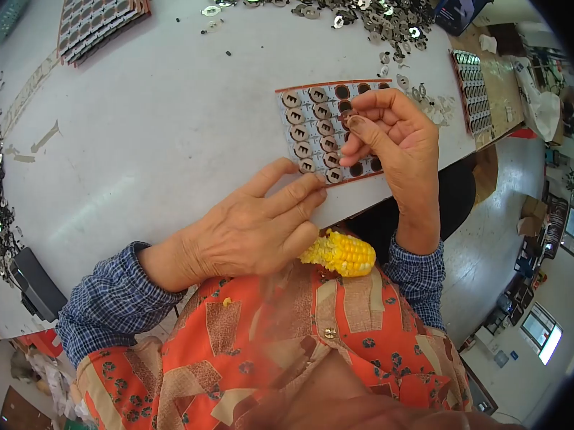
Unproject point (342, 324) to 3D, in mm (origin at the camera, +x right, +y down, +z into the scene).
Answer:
(60, 113, 204)

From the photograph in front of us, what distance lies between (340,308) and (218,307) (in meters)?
0.132

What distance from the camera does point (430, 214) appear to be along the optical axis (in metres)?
0.190

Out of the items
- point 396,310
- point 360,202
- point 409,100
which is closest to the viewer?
point 409,100

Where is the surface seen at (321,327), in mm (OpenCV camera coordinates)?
(36, 113, 200)

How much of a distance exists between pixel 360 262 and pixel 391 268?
125mm

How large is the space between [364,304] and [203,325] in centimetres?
17.1

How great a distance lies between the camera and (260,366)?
15.5 centimetres

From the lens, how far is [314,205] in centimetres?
21.6

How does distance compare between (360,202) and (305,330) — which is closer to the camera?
(305,330)

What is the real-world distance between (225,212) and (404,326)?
0.733 ft

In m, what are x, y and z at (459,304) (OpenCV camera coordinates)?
(2.031, 1.019, 1.821)

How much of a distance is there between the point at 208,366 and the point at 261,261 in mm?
108

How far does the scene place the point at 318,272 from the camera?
0.893ft

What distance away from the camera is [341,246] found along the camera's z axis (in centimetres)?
22.1

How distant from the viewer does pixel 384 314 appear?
0.207m

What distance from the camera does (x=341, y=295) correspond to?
0.767 ft

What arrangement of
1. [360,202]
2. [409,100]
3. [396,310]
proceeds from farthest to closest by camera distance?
1. [360,202]
2. [396,310]
3. [409,100]

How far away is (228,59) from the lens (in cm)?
17.7

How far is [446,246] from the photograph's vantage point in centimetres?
136.7

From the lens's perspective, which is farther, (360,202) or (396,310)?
(360,202)

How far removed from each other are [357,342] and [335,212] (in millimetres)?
151
